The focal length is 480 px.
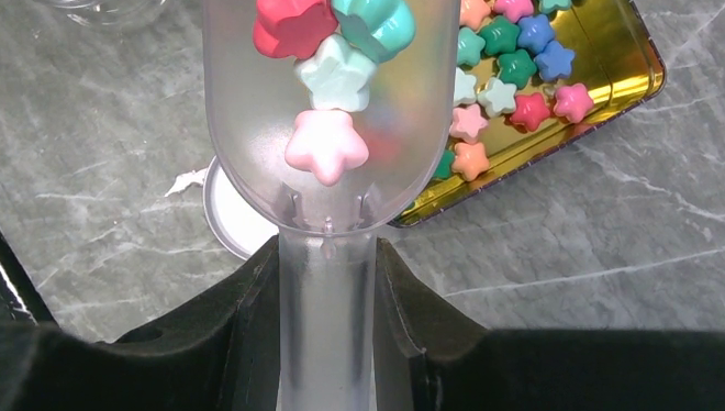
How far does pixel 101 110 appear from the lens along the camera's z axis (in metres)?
0.287

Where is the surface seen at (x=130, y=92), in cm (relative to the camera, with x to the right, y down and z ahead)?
(-14.4, -7.0, 28.7)

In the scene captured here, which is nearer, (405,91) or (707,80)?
(405,91)

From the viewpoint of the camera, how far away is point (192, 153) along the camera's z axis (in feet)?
0.957

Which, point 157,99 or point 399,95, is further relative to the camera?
point 157,99

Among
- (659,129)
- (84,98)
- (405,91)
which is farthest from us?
(659,129)

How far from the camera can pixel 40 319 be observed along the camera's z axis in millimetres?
292

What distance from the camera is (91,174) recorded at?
289 millimetres

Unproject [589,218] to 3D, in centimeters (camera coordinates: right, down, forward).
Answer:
(14.5, 0.8, 31.0)

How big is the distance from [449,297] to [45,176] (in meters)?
0.264

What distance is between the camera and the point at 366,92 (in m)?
0.114

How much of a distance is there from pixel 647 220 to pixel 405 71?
0.268 metres

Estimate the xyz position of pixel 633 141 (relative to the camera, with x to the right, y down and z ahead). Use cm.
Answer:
(17.4, -4.2, 30.9)

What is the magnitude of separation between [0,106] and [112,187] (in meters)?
0.085

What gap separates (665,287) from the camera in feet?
1.037

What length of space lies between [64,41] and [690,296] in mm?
431

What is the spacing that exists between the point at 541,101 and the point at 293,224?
22.1cm

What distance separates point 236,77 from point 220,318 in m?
0.058

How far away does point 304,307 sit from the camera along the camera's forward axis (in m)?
0.121

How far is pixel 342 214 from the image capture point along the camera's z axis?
117 mm

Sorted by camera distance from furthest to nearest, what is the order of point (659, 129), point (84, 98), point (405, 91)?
point (659, 129) > point (84, 98) > point (405, 91)

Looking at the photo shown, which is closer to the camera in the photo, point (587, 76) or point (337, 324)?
point (337, 324)

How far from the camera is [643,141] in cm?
31.0
